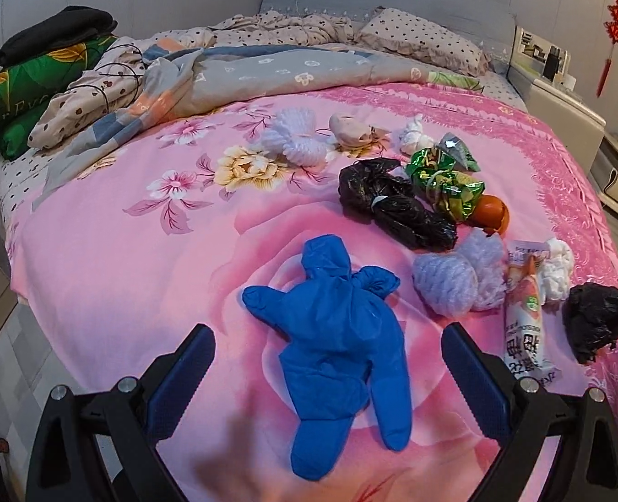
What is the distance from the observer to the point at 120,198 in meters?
0.265

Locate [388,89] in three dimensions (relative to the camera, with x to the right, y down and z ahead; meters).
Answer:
(0.196, -0.410, 0.606)

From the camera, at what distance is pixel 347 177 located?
252 mm

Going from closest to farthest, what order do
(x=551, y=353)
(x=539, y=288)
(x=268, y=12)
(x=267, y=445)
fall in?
(x=267, y=445), (x=551, y=353), (x=539, y=288), (x=268, y=12)

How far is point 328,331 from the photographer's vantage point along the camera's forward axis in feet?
0.508

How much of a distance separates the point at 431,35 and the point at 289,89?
4.425 ft

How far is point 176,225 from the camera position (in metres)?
0.244

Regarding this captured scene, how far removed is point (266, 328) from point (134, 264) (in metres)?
0.130

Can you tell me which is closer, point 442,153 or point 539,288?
point 539,288

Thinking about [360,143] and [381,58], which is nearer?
[360,143]

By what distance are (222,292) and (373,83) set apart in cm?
66.5

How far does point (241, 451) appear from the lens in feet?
0.413

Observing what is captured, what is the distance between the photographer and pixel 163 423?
6.5cm

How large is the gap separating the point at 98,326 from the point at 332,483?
19.5 centimetres

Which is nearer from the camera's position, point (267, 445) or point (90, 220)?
point (267, 445)

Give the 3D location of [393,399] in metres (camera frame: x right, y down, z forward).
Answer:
(0.046, 0.085, 0.139)

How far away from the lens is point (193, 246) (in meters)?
0.230

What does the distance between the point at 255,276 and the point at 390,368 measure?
122 millimetres

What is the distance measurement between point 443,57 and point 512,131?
3.604ft

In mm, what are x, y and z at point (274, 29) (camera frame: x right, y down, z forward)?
(-237, -1327, 1296)

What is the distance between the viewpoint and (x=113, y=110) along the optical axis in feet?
1.915

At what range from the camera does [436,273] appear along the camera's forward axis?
0.567 ft

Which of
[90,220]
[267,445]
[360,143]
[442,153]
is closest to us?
[267,445]
